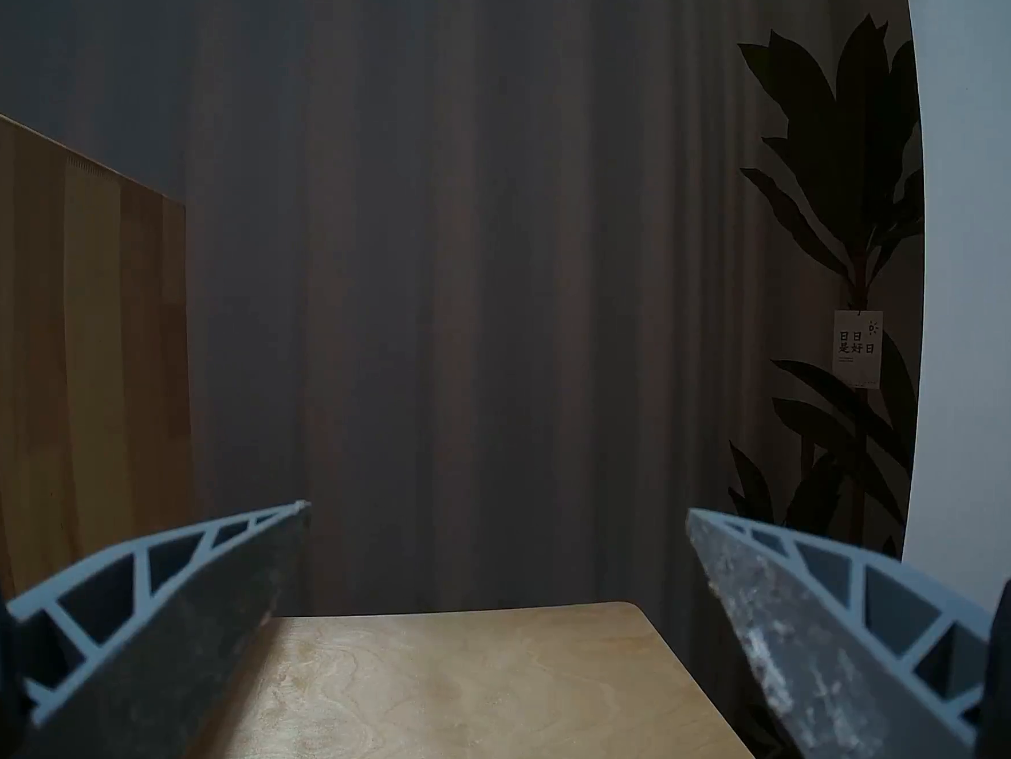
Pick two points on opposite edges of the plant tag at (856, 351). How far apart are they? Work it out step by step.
True size ≈ 12.5 cm
Endpoints: (856, 388), (858, 311)
Size in the image = √((858 − 856)² + (388 − 311)²) = 77 px
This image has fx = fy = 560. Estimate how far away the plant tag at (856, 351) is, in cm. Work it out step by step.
Depth = focal length × true size ÷ size in the image = 560 × 12.5 ÷ 77 = 90.9 cm
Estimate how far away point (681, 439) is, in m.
1.11
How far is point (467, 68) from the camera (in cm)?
101.4
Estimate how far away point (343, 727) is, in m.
0.37
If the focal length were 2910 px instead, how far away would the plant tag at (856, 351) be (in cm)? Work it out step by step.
Depth = focal length × true size ÷ size in the image = 2910 × 12.5 ÷ 77 = 472.4 cm
